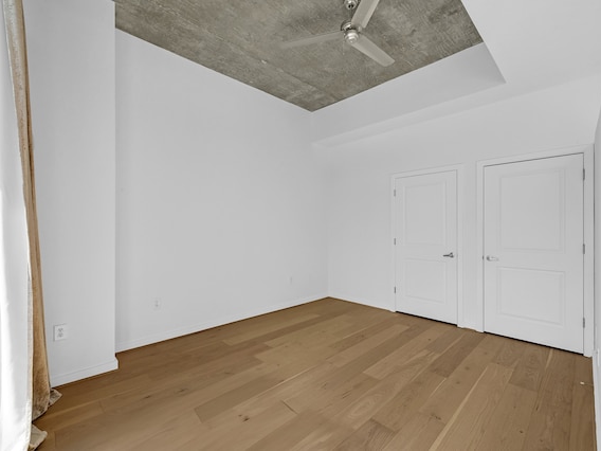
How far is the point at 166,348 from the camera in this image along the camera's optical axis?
3.09 m

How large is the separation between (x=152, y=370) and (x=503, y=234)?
3.96 meters

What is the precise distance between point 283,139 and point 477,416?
401 centimetres

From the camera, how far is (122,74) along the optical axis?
10.0ft

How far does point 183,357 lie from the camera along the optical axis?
9.51ft

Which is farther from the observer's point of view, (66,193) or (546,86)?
(546,86)

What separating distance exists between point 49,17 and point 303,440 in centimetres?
365

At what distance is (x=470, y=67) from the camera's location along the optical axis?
315 centimetres

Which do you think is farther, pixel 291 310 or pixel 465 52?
pixel 291 310

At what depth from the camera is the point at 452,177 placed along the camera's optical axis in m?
3.88

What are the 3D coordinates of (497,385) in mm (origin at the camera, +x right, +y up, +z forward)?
(1598, -1299, 2398)

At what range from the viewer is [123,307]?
9.95 ft

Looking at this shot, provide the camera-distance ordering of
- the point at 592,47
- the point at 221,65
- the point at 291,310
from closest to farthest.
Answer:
1. the point at 592,47
2. the point at 221,65
3. the point at 291,310

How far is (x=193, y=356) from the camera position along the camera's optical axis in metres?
2.92

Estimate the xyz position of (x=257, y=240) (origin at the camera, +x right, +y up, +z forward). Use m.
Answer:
(-0.62, -0.22, 4.27)

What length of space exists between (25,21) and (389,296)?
194 inches

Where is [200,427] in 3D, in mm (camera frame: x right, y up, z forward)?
(-649, -1308, 1920)

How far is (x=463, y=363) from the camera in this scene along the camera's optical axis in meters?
2.79

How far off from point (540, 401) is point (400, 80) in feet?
11.7

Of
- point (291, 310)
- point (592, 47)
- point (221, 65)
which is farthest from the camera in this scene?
point (291, 310)

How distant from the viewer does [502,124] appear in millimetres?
3432

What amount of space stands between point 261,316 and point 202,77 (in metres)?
3.23

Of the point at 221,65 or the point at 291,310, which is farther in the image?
the point at 291,310
